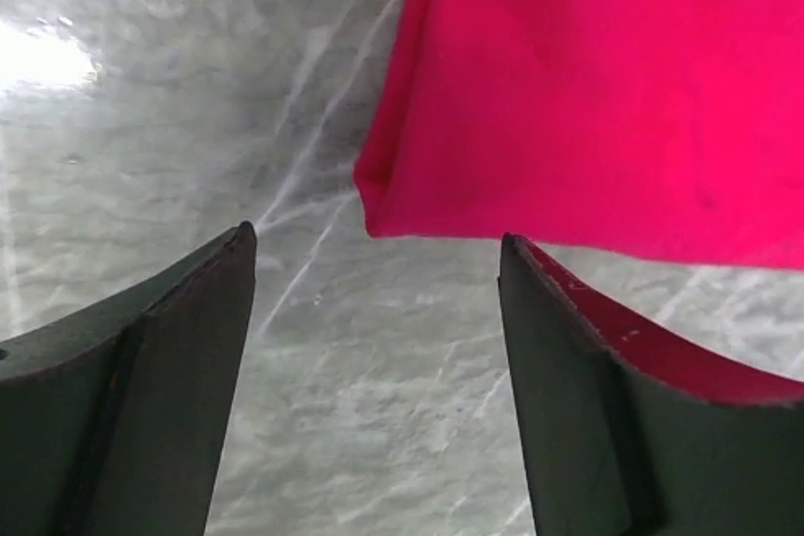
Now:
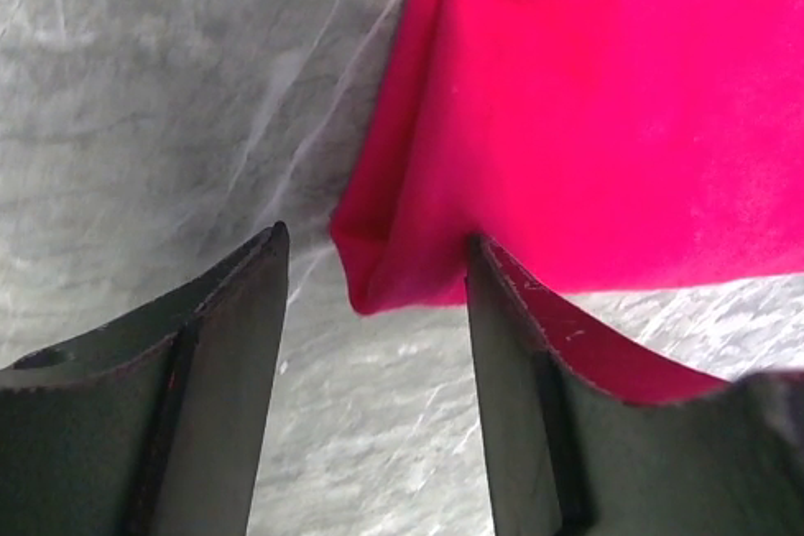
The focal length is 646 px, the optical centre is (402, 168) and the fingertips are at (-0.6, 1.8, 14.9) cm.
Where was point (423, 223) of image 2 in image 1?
[422, 168]
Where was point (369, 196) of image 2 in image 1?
[381, 148]
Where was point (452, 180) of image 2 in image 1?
[444, 136]
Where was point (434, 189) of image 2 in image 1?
[428, 143]
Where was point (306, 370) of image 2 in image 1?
[336, 305]
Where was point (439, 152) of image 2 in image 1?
[434, 109]
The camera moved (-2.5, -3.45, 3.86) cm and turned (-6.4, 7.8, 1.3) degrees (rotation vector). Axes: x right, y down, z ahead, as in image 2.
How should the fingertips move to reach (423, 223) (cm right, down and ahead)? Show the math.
Same point in image 1: (422, 168)
Lens distortion: small
Corrected for the turn = (422, 168) rotated by (6.4, -7.8, -1.3) degrees = (333, 96)
Disparity in y = 96 - 223 = -127 px
Pixels from centre = 96 - 168 = -72 px
Depth = (focal length * move down - pixels from centre * move ahead) / disparity = (646 * (-3.45) - (-72) * 3.86) / (-127) = (-2228.7 - (-277.92)) / (-127) = -1950.78 / (-127) = 15.4 cm
Right of the camera = (x - centre x) * depth / focal length = (423 - 402) * 15.4 / 646 = 0.5 cm
Down from the camera = (y - centre y) * depth / focal length = (223 - 168) * 15.4 / 646 = 1.3 cm
Offset = (right, down, depth) - fingertips = (0.5, 1.3, 15.4) - (-0.6, 1.8, 14.9) = (1.1, -0.5, 0.5) cm
If I closed now, would that point be between the fingertips? maybe
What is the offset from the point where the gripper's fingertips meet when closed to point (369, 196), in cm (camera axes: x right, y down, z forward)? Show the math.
Same point in image 1: (381, 148)
Lens distortion: small
Corrected for the turn = (381, 148) rotated by (6.4, -7.8, -1.3) degrees = (290, 76)
Disparity in y = 76 - 196 = -120 px
Pixels from centre = 76 - 168 = -92 px
Depth = (focal length * move down - pixels from centre * move ahead) / disparity = (646 * (-3.45) - (-92) * 3.86) / (-120) = (-2228.7 - (-355.12)) / (-120) = -1873.58 / (-120) = 15.6 cm
Right of the camera = (x - centre x) * depth / focal length = (369 - 402) * 15.6 / 646 = -0.8 cm
Down from the camera = (y - centre y) * depth / focal length = (196 - 168) * 15.6 / 646 = 0.7 cm
Offset = (right, down, depth) - fingertips = (-0.8, 0.7, 15.6) - (-0.6, 1.8, 14.9) = (-0.2, -1.1, 0.7) cm
If I closed now, would that point be between the fingertips? maybe
